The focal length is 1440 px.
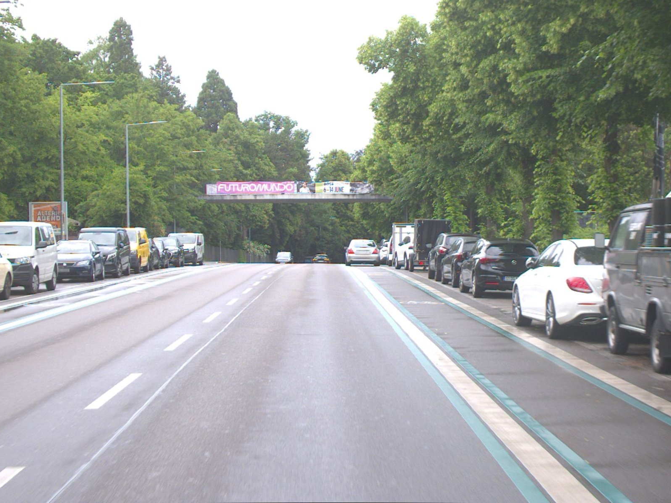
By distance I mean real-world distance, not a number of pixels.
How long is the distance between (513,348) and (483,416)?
7.09 m

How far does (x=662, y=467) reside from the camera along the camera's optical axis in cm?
929

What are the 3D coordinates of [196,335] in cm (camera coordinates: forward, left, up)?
(2033, 197, -118)

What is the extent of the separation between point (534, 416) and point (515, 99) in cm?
3109

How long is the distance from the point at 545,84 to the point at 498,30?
22.8 feet

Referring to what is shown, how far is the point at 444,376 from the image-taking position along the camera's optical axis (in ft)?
48.5

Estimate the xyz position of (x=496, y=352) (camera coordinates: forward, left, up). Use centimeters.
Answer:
(1784, -199, -125)

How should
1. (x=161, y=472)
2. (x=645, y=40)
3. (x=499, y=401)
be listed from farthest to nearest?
(x=645, y=40), (x=499, y=401), (x=161, y=472)

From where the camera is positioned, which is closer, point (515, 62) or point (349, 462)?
point (349, 462)

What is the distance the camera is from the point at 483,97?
51.3 m

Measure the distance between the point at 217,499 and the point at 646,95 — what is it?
2668cm

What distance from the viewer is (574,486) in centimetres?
852

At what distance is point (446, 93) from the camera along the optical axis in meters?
57.0

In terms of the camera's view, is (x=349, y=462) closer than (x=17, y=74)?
Yes

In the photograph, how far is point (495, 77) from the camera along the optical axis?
142 ft

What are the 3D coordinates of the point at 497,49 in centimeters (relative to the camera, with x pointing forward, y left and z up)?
(4212, -476, 589)

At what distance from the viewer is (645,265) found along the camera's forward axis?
17109 mm

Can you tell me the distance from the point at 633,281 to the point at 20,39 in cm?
5590

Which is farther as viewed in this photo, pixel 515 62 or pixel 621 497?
pixel 515 62

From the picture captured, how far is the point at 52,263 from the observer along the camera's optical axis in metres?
39.2

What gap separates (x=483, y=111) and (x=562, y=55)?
49.4 ft

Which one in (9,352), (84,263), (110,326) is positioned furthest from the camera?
(84,263)

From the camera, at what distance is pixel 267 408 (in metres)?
12.0
